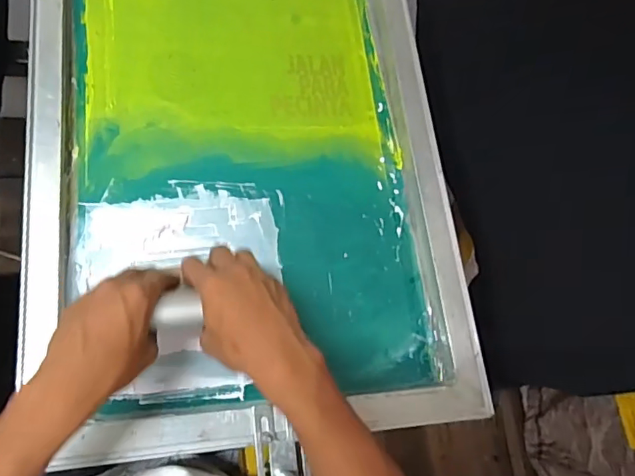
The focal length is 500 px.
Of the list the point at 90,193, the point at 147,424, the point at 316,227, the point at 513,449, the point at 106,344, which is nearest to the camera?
the point at 106,344

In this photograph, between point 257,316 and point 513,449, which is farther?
point 513,449

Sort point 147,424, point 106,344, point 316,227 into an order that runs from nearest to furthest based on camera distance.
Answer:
point 106,344
point 147,424
point 316,227

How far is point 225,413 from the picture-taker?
471mm

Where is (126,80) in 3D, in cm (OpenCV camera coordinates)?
(-22.5, -18.6, 56.1)

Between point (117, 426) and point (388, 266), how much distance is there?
333 millimetres

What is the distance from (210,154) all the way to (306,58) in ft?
0.62

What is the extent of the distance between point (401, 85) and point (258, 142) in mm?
199

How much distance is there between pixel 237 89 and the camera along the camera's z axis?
23.54 inches

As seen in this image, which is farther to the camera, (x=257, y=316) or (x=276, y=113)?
(x=276, y=113)

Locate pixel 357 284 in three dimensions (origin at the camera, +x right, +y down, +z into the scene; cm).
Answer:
(4.2, 5.1, 57.1)

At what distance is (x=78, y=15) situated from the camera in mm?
568

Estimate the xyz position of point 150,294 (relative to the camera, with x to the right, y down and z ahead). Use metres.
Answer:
(-0.132, 0.044, 0.378)

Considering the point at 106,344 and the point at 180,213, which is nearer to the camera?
the point at 106,344

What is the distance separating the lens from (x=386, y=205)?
2.011ft

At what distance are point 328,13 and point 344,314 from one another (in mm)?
401

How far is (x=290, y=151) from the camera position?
0.59 metres

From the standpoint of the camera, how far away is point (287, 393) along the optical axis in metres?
0.35

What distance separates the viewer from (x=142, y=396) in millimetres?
472

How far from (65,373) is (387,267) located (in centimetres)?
37.0

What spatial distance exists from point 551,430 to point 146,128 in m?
1.19

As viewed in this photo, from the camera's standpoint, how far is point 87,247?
494mm

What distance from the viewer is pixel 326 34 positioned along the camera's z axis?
26.09 inches
